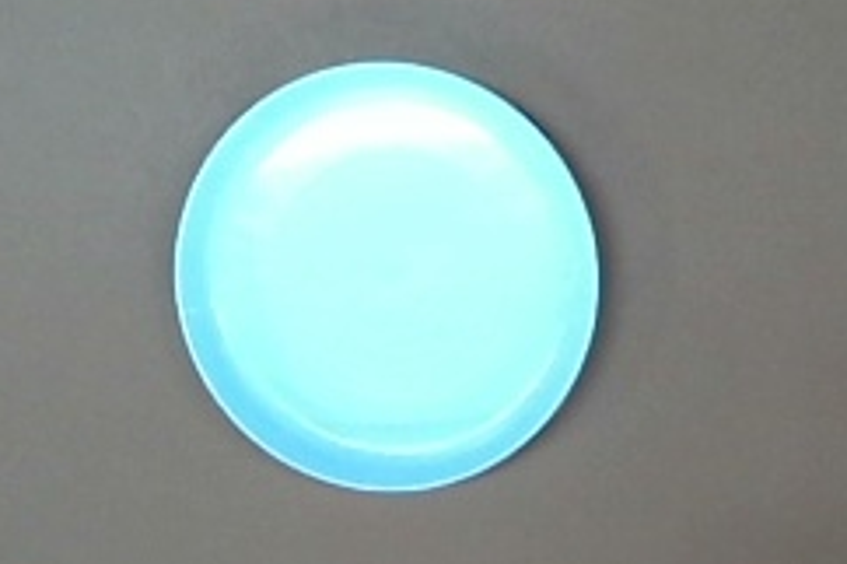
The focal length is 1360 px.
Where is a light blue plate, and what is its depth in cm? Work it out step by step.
Location: (383, 232)
Endpoints: (386, 64), (386, 488)
Span in pixels = 488 − 64 = 424 px
True span ≈ 18.5 cm
Depth = focal length × true span / span in pixels = 1360 × 18.5 / 424 = 59.3 cm
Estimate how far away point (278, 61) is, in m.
0.592
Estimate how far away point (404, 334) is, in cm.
60.4
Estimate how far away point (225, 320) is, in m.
0.603
